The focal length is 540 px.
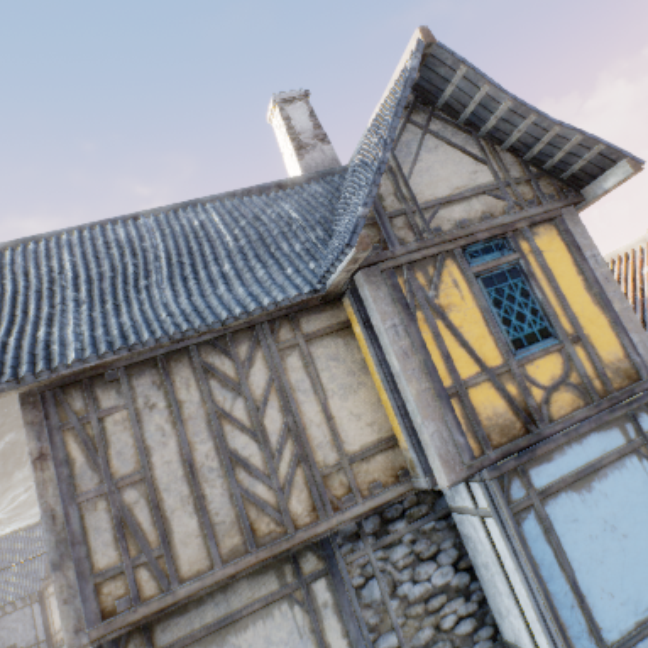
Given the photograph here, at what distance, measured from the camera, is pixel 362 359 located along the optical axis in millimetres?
8302

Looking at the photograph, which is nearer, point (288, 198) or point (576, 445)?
point (576, 445)

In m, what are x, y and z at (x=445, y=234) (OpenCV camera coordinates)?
(1.83, -1.38, 8.03)

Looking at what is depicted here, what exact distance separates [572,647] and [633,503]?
1.94 m

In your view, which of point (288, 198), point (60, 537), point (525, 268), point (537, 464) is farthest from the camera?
point (288, 198)

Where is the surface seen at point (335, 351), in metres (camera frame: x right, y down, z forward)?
(0.17, 0.35, 8.23)

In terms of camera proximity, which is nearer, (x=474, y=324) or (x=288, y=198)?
(x=474, y=324)

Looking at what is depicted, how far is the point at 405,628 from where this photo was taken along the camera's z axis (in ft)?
26.7

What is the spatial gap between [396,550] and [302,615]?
153cm

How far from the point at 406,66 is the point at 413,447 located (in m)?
5.52

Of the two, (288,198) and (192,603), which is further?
(288,198)

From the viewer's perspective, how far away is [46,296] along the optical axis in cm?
816

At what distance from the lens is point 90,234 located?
9.62 metres

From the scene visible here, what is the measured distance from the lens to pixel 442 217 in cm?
818

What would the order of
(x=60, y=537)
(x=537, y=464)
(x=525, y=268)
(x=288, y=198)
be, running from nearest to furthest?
(x=60, y=537) < (x=537, y=464) < (x=525, y=268) < (x=288, y=198)

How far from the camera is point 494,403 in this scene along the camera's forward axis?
7.64m

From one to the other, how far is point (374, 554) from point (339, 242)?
443 centimetres

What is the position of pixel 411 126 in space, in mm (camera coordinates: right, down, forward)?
(1447, -3272, 8510)

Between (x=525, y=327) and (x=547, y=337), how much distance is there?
1.19 ft

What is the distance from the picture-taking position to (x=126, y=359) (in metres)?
7.48

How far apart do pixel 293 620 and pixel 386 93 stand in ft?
26.5

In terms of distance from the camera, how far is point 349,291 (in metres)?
7.95

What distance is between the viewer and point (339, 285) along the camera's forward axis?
779 cm
